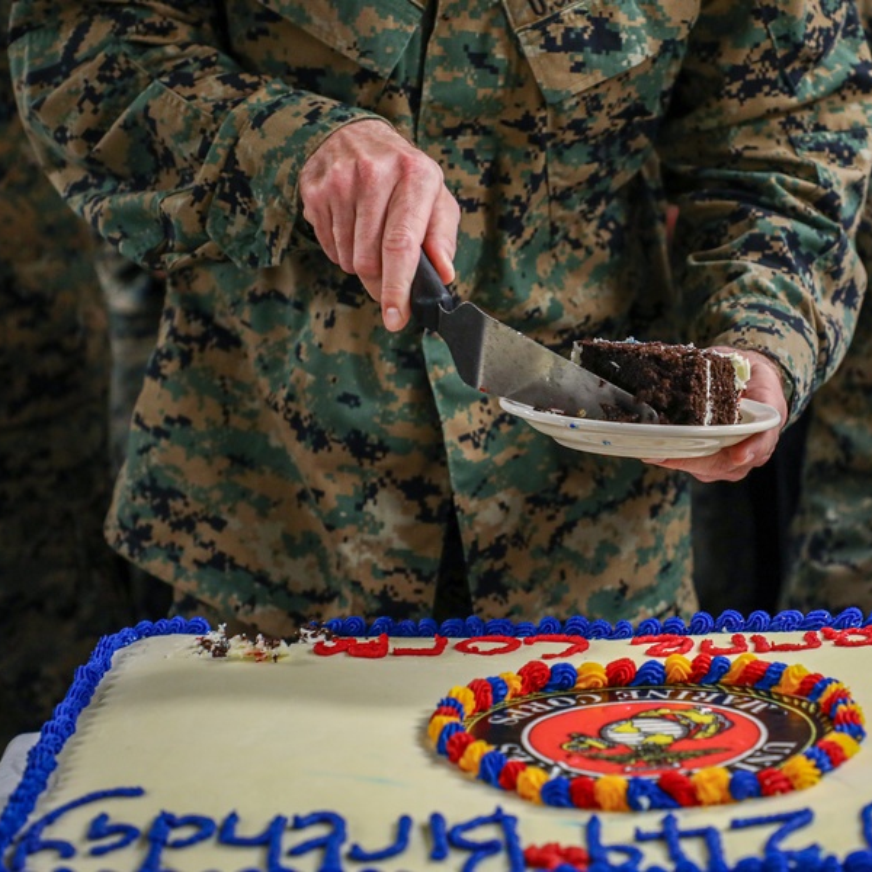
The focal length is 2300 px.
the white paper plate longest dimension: 0.2 m
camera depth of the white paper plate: 1.5 m
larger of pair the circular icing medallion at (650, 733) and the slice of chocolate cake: the circular icing medallion
